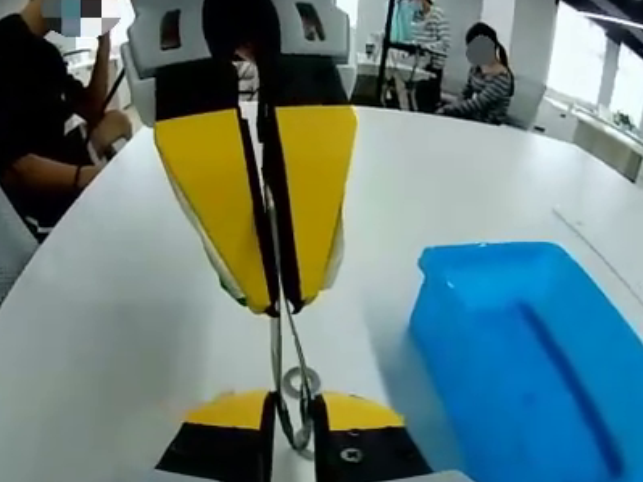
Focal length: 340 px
Q1. How far are pixel (x=413, y=105) and the blue container at (x=555, y=376) from each other?
A. 162.6 inches
B. 93.6 inches
C. 53.8 inches
A1. B

Q2. the depth at the blue container at (x=555, y=376)?
A. 3.8 inches
B. 6.6 inches
C. 11.4 inches
A2. B

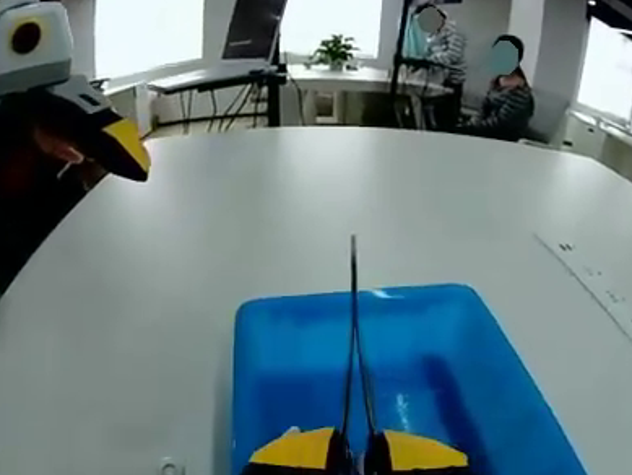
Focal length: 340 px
Q3. How far are the container at (x=441, y=368) and pixel (x=624, y=153) from each other?
A. 122.4 inches
B. 255.2 inches
A3. A

Q4. the depth at the container at (x=441, y=368)?
A. 2.4 inches
B. 7.0 inches
C. 4.9 inches
D. 3.4 inches
A4. B

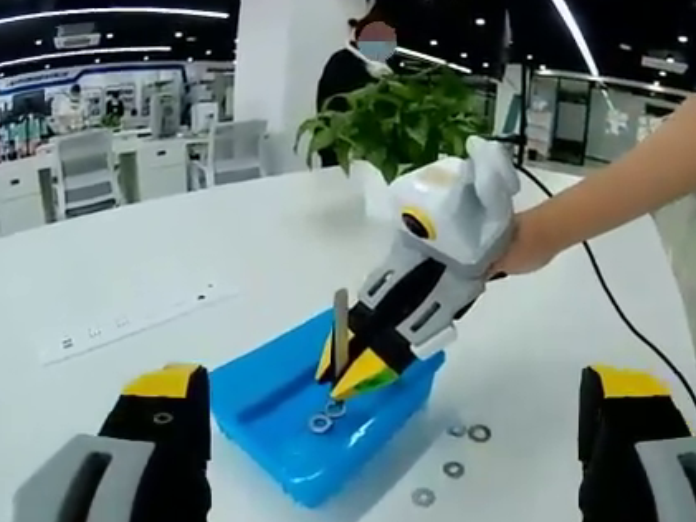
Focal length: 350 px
Q5. How far are the container at (x=278, y=430) and the potted plant at (x=394, y=121) from each other?
A. 20.7 inches
B. 45.2 inches
C. 30.6 inches
A5. A

Q6. the depth at the potted plant at (x=394, y=121)?
A. 23.0 inches
B. 3.1 inches
C. 6.1 inches
D. 11.8 inches
A6. A

